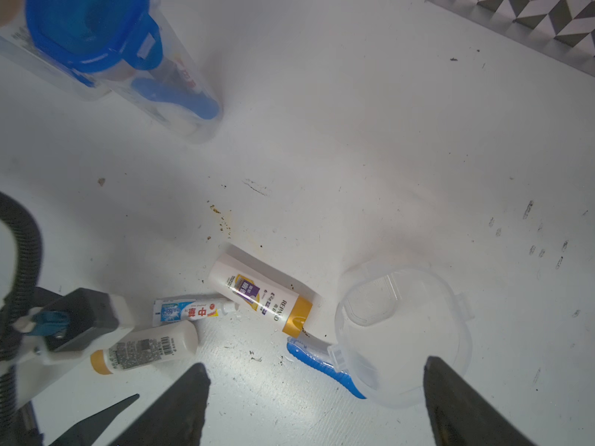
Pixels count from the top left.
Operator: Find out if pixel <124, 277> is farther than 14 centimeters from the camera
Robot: yes
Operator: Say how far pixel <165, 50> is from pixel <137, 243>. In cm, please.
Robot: 21.1 centimeters
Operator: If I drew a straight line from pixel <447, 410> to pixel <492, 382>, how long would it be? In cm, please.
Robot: 28.1 centimeters
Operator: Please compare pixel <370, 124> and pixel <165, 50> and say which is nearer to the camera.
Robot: pixel <165, 50>
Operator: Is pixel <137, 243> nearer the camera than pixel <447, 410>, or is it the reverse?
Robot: pixel <447, 410>
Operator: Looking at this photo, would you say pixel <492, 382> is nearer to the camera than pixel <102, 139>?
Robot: yes
